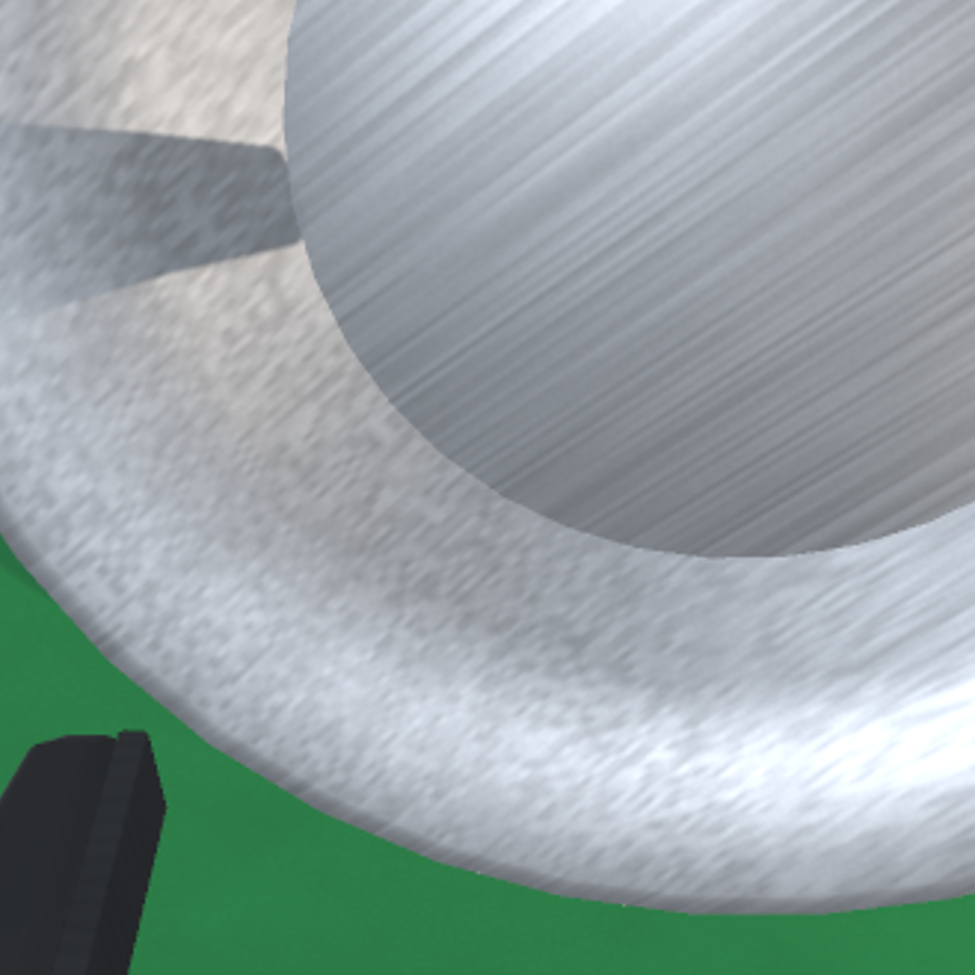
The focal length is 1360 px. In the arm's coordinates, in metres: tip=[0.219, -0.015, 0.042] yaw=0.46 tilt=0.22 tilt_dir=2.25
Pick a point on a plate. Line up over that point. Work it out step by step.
Plate: pixel (674, 247)
Where the gripper would land: (617, 395)
Error right in the picture ~ 0.005 m
Error up in the picture ~ 0.017 m
Picture right, in the arm's axes = (cos(yaw), sin(yaw)) = (cos(0.46), sin(0.46)) = (0.896, 0.444)
Picture up, in the arm's axes = (-sin(yaw), cos(yaw)) = (-0.444, 0.896)
Move = error right * picture right + error up * picture up = 0.005 * (0.896, 0.444) + 0.017 * (-0.444, 0.896) = (-0.003, 0.017) m
Goal = tip + move = (0.219, -0.015) + (-0.003, 0.017) = (0.216, 0.002) m
Length of the move = sqrt((-0.003)**2 + 0.017**2) = 0.017 m
Lined up before the move (within 0.02 m)? 0.017 < 0.02, so yes
